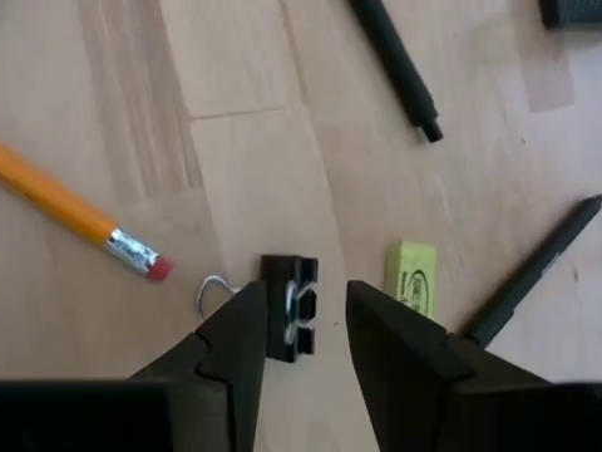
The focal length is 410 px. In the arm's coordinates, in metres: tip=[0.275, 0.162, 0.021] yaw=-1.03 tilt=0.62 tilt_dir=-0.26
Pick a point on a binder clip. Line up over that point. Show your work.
Binder clip: at (290, 301)
Spot straight below the gripper: (251, 287)
Offset right in the image ≈ 0.008 m
Offset up in the image ≈ -0.004 m
Image right, in the arm's axes = (cos(yaw), sin(yaw)) = (cos(-1.03), sin(-1.03)) = (0.515, -0.857)
Image up, in the arm's axes = (-sin(yaw), cos(yaw)) = (0.857, 0.515)
Move = offset right * image right + offset up * image up = 0.008 * (0.515, -0.857) + (-0.004) * (0.857, 0.515) = (0.001, -0.009) m
Target = tip + move = (0.275, 0.162) + (0.001, -0.009) = (0.276, 0.153) m
Length of the move = sqrt(0.001^2 + (-0.009)^2) = 0.009 m
Lined up before moving (within 0.02 m)? 0.009 < 0.02, so yes
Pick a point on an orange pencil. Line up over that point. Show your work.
Orange pencil: at (14, 176)
Spot straight below the gripper: (251, 287)
Offset right in the image ≈ -0.070 m
Offset up in the image ≈ 0.031 m
Image right, in the arm's axes = (cos(yaw), sin(yaw)) = (cos(-1.03), sin(-1.03)) = (0.515, -0.857)
Image up, in the arm's axes = (-sin(yaw), cos(yaw)) = (0.857, 0.515)
Move = offset right * image right + offset up * image up = -0.070 * (0.515, -0.857) + 0.031 * (0.857, 0.515) = (-0.009, 0.076) m
Target = tip + move = (0.275, 0.162) + (-0.009, 0.076) = (0.266, 0.238) m
Length of the move = sqrt((-0.009)^2 + 0.076^2) = 0.077 m
Lined up before moving (within 0.02 m)? 0.077 >= 0.02, so no
